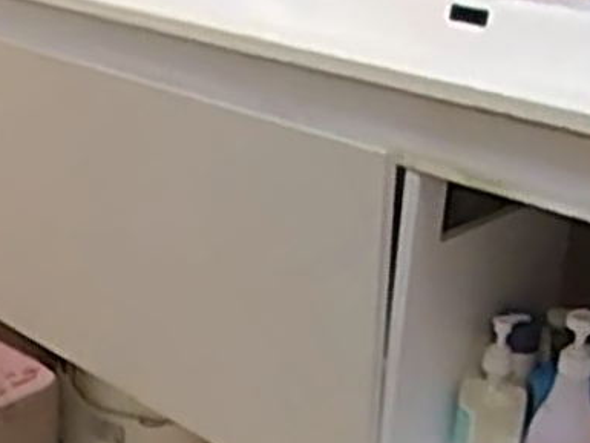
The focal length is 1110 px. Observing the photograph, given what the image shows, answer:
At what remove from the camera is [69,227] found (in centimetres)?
143.7

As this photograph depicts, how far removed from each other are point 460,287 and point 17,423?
2.312 ft

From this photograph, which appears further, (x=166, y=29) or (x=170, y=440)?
(x=170, y=440)

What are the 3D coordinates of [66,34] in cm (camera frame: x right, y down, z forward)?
(-29.3, -24.0, 140.9)

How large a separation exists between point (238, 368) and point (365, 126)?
346 millimetres

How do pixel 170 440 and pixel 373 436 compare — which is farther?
pixel 170 440

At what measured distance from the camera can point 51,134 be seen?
1430mm

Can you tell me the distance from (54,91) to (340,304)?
19.55 inches

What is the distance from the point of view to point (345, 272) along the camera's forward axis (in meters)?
1.180

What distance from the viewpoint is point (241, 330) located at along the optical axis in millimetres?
1276

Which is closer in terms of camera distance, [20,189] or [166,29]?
[166,29]

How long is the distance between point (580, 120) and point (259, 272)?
17.80 inches

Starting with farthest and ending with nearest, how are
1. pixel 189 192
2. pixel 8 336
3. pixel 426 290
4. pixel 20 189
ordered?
pixel 8 336 → pixel 20 189 → pixel 189 192 → pixel 426 290

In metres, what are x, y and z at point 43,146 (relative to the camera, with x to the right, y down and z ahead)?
(-0.333, -0.100, 1.447)

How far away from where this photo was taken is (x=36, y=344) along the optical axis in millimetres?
1638

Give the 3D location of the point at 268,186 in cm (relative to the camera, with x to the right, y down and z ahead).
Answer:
(-2.9, -3.9, 123.2)

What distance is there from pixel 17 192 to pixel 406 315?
623 mm

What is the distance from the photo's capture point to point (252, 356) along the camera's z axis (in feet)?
4.175

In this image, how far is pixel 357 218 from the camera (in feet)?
3.779

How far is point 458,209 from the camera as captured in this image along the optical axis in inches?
42.71

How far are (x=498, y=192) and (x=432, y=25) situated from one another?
519 mm

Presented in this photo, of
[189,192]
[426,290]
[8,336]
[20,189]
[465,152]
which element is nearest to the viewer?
[465,152]

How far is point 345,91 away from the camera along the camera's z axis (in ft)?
3.681
